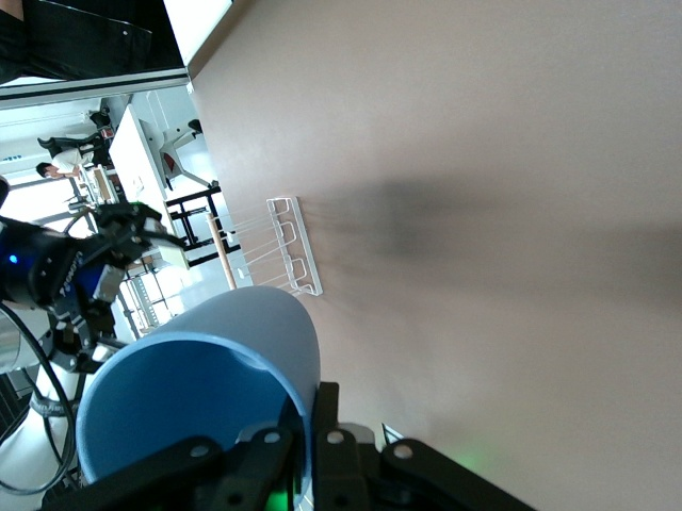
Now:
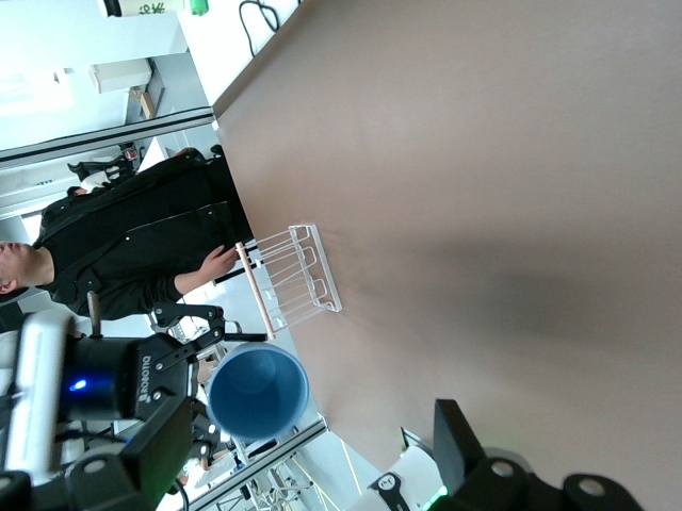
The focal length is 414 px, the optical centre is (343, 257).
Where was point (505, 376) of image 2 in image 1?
[508, 369]
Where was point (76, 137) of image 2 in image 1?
[26, 88]
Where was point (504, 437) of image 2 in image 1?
[501, 438]
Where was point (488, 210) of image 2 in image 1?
[503, 170]
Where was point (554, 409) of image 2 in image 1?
[566, 408]
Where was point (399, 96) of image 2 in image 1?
[400, 34]
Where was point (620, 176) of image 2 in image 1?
out of view
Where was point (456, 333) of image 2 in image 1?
[453, 319]
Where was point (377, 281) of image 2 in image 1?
[363, 260]
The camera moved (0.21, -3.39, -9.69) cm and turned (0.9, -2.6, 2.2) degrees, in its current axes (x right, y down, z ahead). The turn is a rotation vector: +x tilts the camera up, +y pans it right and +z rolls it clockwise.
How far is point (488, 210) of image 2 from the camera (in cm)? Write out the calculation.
In image 1: (503, 170)
Lens distortion: small
With the camera's turn undone = (503, 170) rotated by (-0.9, 2.6, -2.2) degrees = (521, 169)
Disparity in y = 169 - 210 = -41 px
Pixels from centre = 169 - 257 = -88 px
Depth = (focal length * move down - pixels from centre * move ahead) / disparity = (414 * (-3.39) - (-88) * (-9.69)) / (-41) = (-1403.46 - 852.72) / (-41) = -2256.18 / (-41) = 55.0 cm
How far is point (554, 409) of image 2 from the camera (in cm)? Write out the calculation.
In image 1: (566, 408)
Lens distortion: small
With the camera's turn undone = (566, 408) rotated by (-0.9, 2.6, -2.2) degrees = (598, 410)
Disparity in x = 598 - 554 = 44 px
Pixels from centre = 598 - 343 = 255 px
Depth = (focal length * move right - pixels from centre * move ahead) / disparity = (414 * 0.21 - 255 * (-9.69)) / 44 = (86.94 - (-2470.95)) / 44 = 2557.89 / 44 = 58.1 cm
